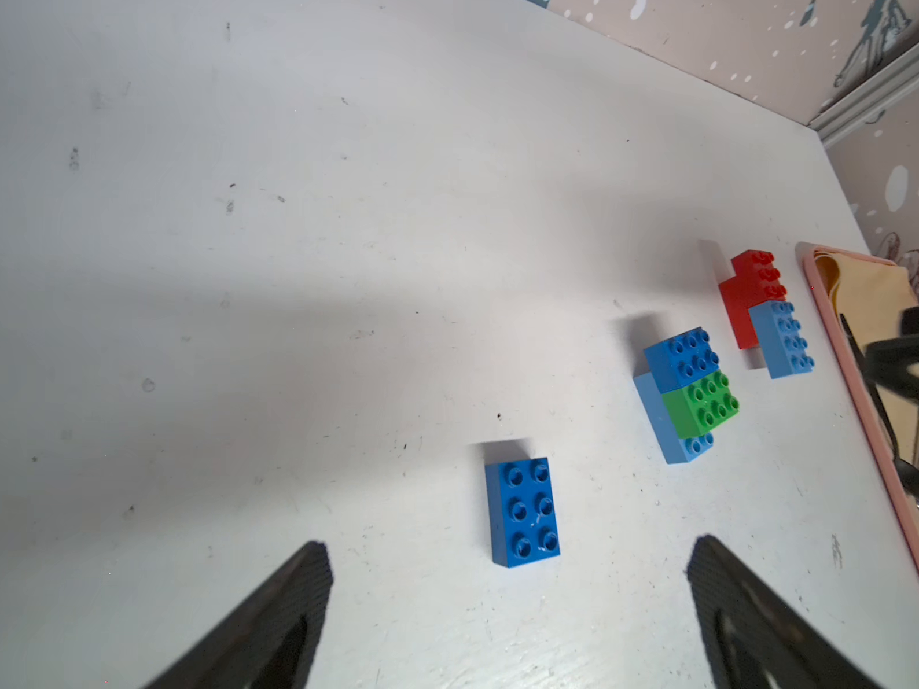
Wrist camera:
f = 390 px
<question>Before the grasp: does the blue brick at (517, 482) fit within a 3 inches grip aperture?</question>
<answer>yes</answer>
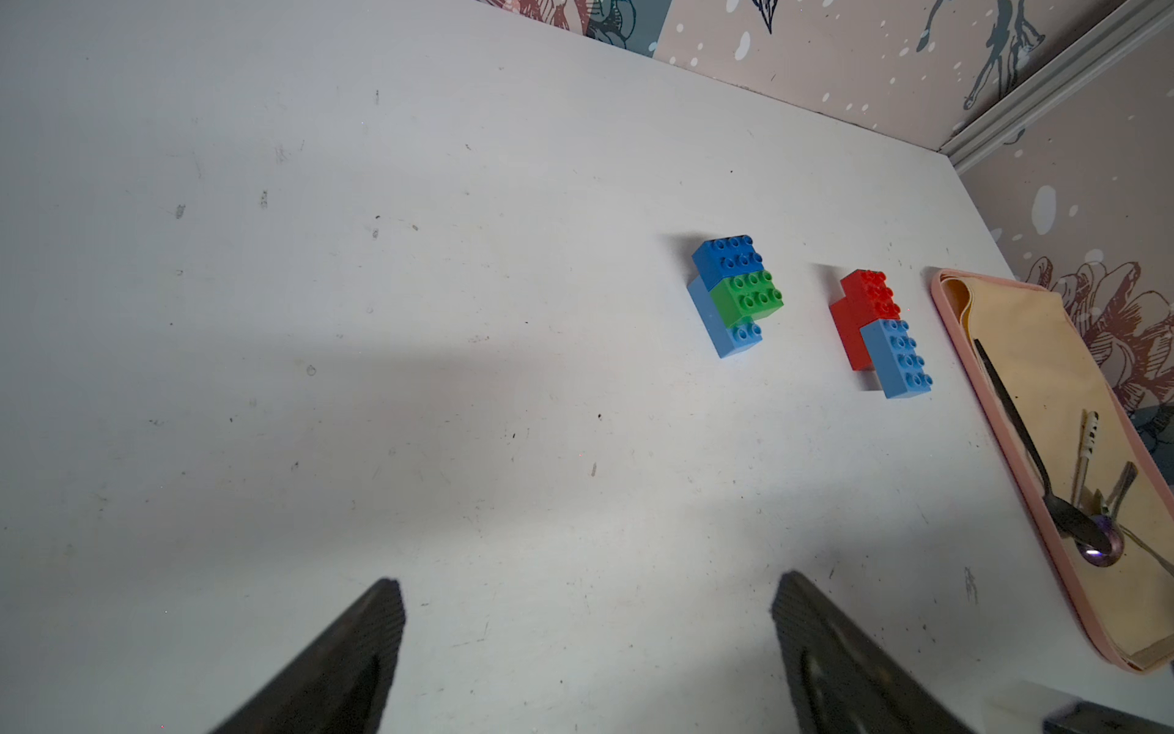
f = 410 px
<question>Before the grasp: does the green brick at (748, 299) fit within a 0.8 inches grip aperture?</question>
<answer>no</answer>
